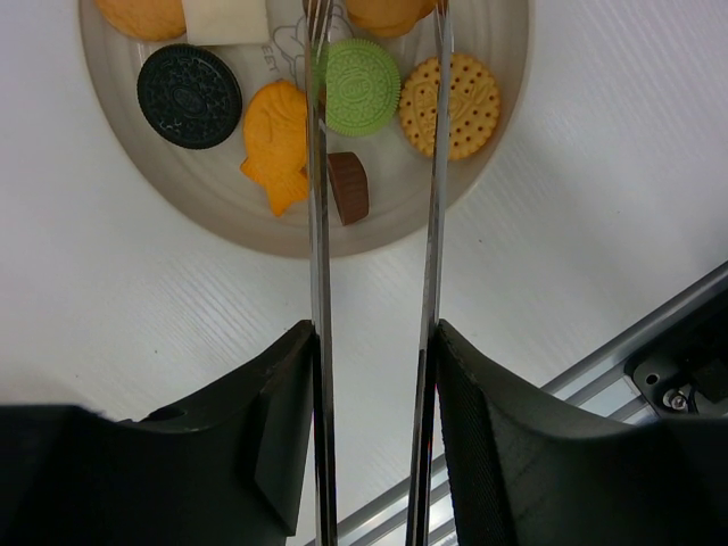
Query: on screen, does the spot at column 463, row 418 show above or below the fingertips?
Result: below
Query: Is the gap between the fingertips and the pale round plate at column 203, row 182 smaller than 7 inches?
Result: yep
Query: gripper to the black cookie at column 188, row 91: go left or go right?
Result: left
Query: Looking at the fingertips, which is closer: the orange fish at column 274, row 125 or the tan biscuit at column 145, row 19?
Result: orange fish
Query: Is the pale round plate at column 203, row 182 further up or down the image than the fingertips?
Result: up
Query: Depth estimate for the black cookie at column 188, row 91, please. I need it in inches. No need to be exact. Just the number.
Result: 8
